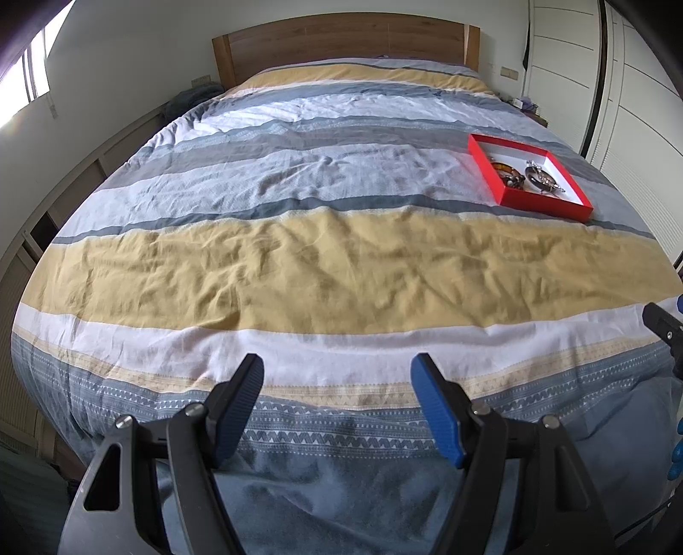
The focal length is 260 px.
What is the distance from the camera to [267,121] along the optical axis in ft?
2.074

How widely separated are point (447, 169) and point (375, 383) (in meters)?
0.380

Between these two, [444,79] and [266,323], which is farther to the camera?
[444,79]

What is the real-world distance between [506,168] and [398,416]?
47.9 centimetres

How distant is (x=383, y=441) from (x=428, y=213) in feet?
0.882

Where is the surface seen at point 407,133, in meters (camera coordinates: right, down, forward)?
(0.157, -0.346, 0.503)

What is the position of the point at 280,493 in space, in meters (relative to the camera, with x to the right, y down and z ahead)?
(-0.042, 0.150, 0.144)

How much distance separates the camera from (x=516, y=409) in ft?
0.522

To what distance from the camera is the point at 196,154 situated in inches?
21.05

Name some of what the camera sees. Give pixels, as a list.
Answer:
- window (34, 73)

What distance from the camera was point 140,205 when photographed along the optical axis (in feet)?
1.298

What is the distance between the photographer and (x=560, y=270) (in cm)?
24.9

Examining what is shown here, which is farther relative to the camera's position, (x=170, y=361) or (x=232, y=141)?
(x=232, y=141)

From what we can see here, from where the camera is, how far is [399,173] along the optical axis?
0.383 m

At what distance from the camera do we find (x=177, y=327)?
0.239 meters

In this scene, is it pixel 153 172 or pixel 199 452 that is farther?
pixel 153 172

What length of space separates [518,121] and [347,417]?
3.781 ft

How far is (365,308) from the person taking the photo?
236 mm
